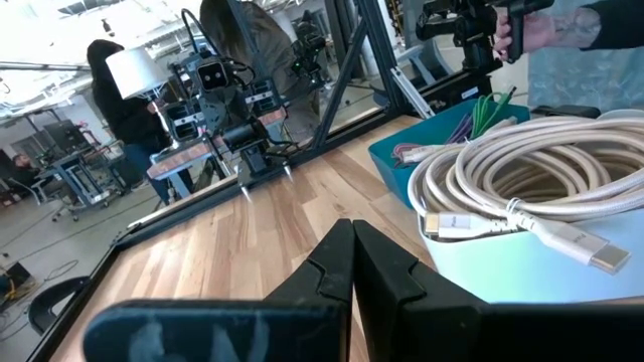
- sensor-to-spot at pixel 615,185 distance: 20.1 centimetres
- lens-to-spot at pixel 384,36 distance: 73.6 centimetres
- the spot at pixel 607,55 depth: 194.8 centimetres
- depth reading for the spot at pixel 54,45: 398.4 centimetres
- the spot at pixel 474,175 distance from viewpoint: 28.4 centimetres
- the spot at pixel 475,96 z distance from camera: 81.6 centimetres
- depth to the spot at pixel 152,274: 56.6 centimetres
